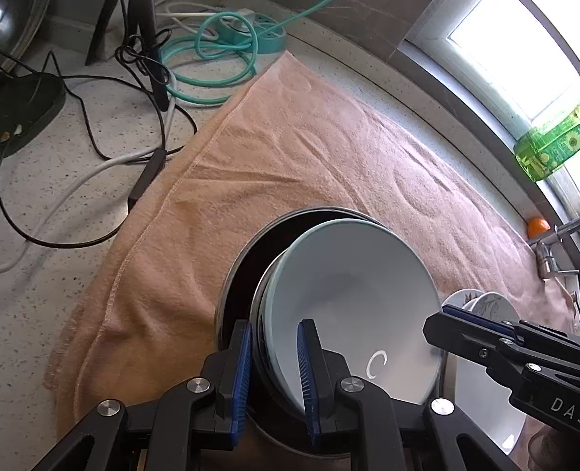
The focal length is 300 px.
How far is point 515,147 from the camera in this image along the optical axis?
47.7 cm

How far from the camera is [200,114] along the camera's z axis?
30.3 cm

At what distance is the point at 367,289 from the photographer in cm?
16.4

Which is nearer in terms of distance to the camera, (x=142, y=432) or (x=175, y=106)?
(x=142, y=432)

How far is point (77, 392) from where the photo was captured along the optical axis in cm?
13.2

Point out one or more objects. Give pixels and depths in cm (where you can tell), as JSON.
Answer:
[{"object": "dark metal-rimmed bowl", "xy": [242, 269], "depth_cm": 13.9}, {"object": "tripod", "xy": [141, 13], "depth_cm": 19.9}, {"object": "peach towel", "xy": [281, 148], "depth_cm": 27.5}, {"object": "green soap bottle", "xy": [555, 143]}, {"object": "speckled counter", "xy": [16, 293]}]

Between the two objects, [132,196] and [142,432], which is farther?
[132,196]

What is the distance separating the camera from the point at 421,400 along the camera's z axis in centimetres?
13.5

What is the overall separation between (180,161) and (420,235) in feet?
0.821

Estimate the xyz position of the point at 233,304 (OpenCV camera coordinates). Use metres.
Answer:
(-0.026, 0.032, 0.133)

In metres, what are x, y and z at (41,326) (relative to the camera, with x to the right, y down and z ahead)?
(-0.193, 0.068, 0.161)

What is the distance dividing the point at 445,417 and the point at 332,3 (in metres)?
0.574

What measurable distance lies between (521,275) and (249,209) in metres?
0.453

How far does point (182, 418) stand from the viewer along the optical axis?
60 millimetres

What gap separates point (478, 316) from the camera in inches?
6.01

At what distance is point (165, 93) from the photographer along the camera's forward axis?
0.274m

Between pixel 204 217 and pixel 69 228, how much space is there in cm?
12.4

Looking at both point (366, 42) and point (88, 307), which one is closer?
point (88, 307)
